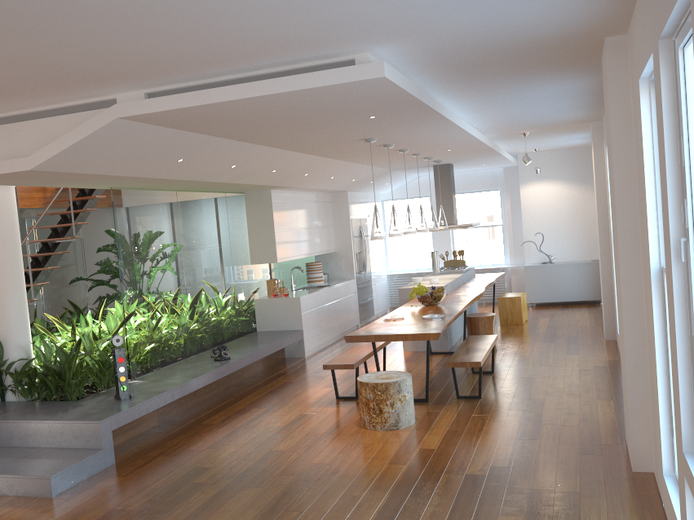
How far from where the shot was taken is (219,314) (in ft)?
29.1

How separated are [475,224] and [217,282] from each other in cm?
444

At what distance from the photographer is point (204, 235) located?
8.62 metres

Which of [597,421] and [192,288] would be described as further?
[192,288]

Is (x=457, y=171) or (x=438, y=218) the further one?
(x=457, y=171)

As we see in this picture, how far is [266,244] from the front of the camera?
968cm

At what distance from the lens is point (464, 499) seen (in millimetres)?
4355

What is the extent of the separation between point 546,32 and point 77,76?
273cm

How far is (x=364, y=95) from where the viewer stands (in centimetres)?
468

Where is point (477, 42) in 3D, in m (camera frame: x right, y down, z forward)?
(0.77, -1.28, 4.29)

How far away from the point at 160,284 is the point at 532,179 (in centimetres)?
770

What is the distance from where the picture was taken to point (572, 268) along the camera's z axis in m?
12.5

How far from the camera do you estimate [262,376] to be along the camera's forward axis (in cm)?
860

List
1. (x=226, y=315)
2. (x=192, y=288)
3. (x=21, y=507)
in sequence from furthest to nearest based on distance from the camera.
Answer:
(x=226, y=315)
(x=192, y=288)
(x=21, y=507)

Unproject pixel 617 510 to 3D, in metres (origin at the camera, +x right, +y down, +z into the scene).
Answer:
(1.50, 1.39, 4.03)

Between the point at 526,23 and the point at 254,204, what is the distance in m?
6.19

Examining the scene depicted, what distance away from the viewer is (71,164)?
5150 millimetres

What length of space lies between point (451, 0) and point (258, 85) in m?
1.41

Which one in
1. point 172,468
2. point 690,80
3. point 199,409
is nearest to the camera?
point 690,80

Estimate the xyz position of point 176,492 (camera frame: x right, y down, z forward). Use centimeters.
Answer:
(-115, 158, 486)

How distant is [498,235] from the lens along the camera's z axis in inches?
546

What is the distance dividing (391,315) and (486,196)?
22.2ft

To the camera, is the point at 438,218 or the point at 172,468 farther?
the point at 438,218
